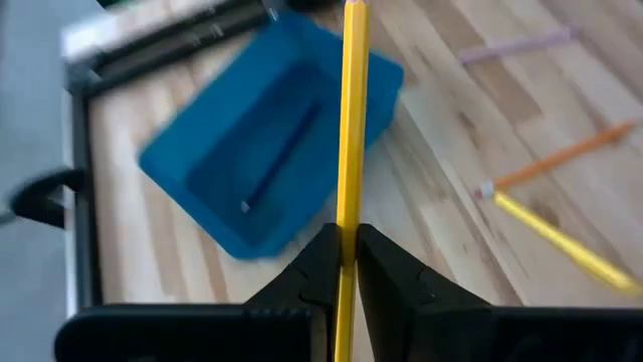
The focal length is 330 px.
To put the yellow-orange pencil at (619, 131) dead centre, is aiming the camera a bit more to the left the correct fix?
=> No
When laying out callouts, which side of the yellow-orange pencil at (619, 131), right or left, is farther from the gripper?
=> Right
